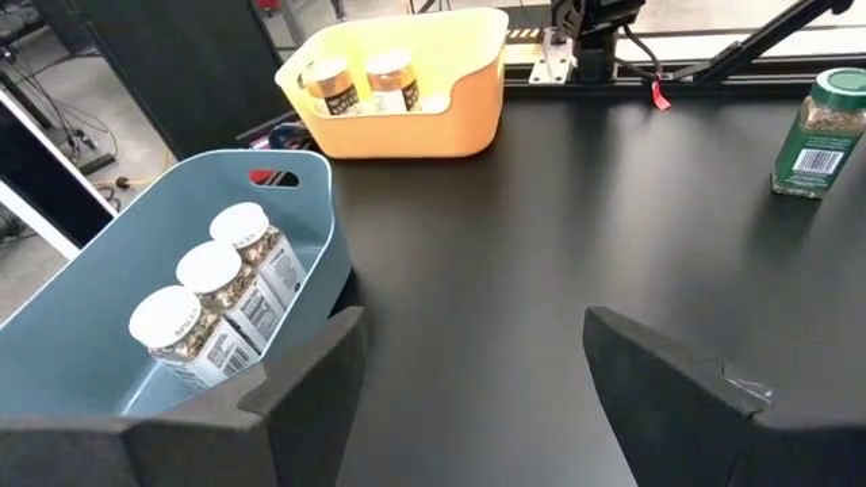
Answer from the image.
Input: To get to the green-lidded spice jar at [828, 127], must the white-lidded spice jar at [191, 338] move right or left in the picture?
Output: right
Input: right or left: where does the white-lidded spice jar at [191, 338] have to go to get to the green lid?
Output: right
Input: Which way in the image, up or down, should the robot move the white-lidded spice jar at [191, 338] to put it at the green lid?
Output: up
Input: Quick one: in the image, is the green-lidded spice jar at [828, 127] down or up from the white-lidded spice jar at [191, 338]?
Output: up
